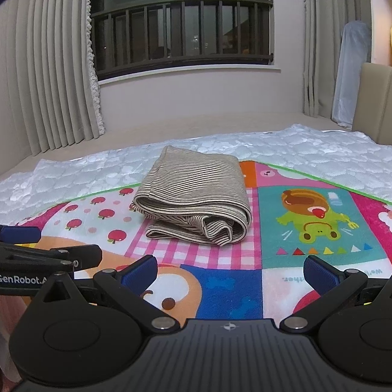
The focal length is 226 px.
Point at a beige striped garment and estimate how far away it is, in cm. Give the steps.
Pixel: (193, 198)
Edge pixels: (138, 189), (249, 201)
Size in the image = √((249 − 138)² + (201 − 189)²) = 112 px
True size ≈ 15.9 cm
Depth = focal length × true size / size in the image = 226 × 15.9 / 112 = 32.1 cm
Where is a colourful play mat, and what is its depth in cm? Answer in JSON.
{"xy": [314, 217], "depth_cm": 35.7}
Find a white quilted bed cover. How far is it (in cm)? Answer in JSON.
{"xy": [348, 151], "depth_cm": 62.1}
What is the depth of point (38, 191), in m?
0.466
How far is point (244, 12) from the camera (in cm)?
120.6
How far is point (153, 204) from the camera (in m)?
0.302
